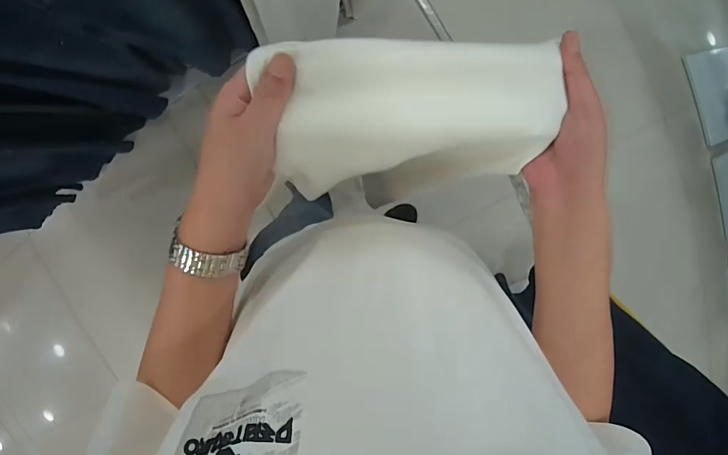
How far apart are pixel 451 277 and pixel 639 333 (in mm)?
638

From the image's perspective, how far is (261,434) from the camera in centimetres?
21.2

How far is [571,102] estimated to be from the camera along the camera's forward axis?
0.986 ft

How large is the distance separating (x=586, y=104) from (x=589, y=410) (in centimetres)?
27.2

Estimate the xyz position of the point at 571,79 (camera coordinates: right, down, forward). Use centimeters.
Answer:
(15.8, -11.6, 29.6)

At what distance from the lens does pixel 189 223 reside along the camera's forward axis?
323 millimetres

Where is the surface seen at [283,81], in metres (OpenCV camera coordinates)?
(-0.056, -0.108, 0.306)

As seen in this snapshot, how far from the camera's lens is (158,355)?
1.125 feet

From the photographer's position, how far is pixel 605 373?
1.170 ft

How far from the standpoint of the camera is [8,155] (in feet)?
3.236

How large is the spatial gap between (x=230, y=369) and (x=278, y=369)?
5.6cm

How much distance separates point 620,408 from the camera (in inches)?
25.94

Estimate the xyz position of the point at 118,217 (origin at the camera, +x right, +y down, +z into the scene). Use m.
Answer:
(-0.854, -0.060, 1.380)

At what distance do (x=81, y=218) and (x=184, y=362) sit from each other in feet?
4.443

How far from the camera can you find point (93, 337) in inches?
56.54

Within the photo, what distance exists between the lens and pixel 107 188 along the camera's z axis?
4.464 feet

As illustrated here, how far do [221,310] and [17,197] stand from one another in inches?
45.51
